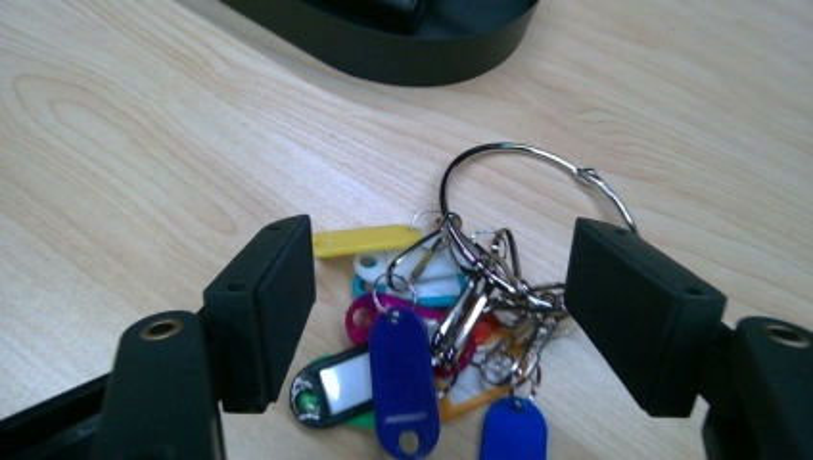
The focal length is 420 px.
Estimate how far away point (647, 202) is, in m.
0.198
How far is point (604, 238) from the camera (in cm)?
8.9
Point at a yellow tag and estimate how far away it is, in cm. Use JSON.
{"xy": [371, 238], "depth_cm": 15.7}
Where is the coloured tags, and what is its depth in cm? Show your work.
Pixel: (403, 368)
Edge pixels: (372, 388), (431, 380)
Size in the image = √((431 − 372)² + (388 − 380)²) = 60 px
Real size ≈ 1.9 cm
Distance from the camera = focal length × real size / size in the image = 420 × 1.9 / 60 = 13.3 cm
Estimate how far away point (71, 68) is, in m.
0.189
